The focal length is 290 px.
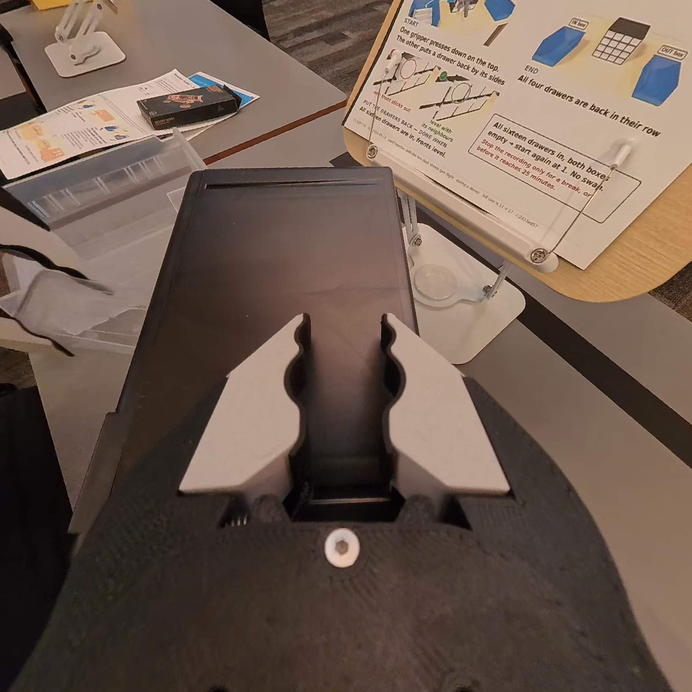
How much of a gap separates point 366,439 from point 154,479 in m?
0.086

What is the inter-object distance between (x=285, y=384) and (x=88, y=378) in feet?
1.432

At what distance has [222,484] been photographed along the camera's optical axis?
63mm

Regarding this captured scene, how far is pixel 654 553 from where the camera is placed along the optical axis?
0.289m

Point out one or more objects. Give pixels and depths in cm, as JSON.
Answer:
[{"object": "white stand", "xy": [476, 318], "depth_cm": 41.0}, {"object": "small dark box", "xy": [186, 105], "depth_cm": 60.5}, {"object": "instruction board", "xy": [544, 122], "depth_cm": 23.6}]

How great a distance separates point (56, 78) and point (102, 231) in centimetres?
62.5

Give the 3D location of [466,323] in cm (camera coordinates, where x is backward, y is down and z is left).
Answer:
(-40.7, -3.1, -16.8)

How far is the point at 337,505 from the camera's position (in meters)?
0.121

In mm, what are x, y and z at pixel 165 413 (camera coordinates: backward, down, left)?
(-142, 33, 88)

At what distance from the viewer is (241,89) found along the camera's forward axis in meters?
0.702

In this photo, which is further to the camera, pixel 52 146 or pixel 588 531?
pixel 52 146

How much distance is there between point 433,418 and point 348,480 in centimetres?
6.4

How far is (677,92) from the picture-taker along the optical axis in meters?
0.197

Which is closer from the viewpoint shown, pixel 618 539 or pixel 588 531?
pixel 588 531

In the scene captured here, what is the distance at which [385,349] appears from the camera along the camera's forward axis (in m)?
0.129

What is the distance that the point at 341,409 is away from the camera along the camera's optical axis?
0.138 metres

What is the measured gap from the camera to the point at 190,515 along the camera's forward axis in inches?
2.25
